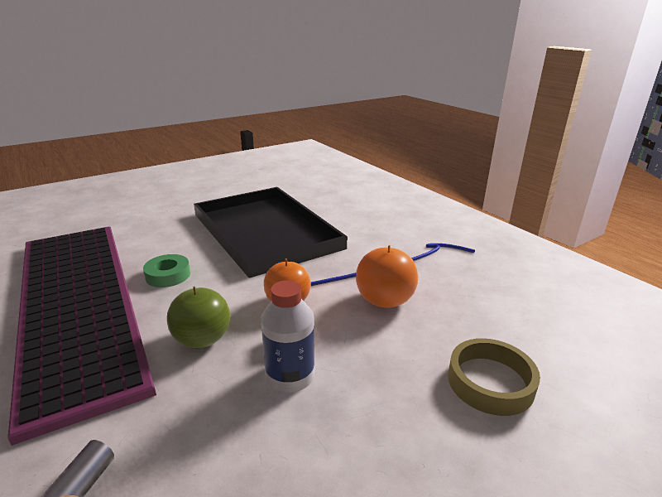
Q: From the camera's viewpoint, is the keyboard at (x=74, y=336) closer in than the tray at (x=268, y=229)?
A: Yes.
Q: For point (x=645, y=34) and the bottle at (x=288, y=339), which is farther from the camera?
A: Point (x=645, y=34).
Q: Does point (x=132, y=207) lie farther from the camera than point (x=208, y=345)?
A: Yes.
Q: For this image, determine the depth of point (x=21, y=214).
A: Approx. 87.4 cm.
Q: Depth reading at point (x=455, y=359)?
A: Approx. 49.7 cm.
Q: Depth reading at point (x=148, y=320)?
A: Approx. 59.2 cm.
